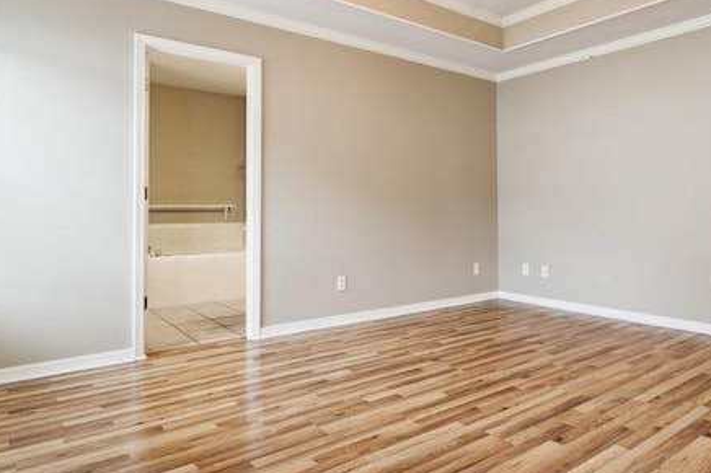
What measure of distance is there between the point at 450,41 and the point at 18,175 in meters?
3.50

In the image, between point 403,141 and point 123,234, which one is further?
point 403,141

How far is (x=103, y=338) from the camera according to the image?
11.4 ft

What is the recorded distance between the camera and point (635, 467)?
181 centimetres

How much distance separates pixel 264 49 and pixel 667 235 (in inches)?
150

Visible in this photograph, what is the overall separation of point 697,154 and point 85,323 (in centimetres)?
484

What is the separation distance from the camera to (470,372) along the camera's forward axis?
3021 millimetres

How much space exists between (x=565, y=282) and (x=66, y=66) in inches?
181

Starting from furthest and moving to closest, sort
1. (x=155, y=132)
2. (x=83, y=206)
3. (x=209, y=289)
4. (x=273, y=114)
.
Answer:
1. (x=155, y=132)
2. (x=209, y=289)
3. (x=273, y=114)
4. (x=83, y=206)

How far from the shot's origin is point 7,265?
3177 millimetres

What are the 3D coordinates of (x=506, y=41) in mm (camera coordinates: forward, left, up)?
(4563, -1501, 1926)

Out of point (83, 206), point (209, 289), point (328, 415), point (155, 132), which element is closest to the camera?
point (328, 415)

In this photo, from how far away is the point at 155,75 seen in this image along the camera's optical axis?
6.26 meters

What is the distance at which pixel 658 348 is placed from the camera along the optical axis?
336cm

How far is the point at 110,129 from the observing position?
346cm

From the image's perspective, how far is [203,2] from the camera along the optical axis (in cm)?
370

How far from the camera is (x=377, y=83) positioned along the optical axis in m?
4.59

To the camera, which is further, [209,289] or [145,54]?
[209,289]

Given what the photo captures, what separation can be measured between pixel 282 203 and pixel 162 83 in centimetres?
373

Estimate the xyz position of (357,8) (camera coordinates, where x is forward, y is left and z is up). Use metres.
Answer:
(3.75, -0.03, 1.78)

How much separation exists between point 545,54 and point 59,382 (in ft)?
16.0

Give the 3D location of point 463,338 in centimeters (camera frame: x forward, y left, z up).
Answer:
(385, -90, -83)
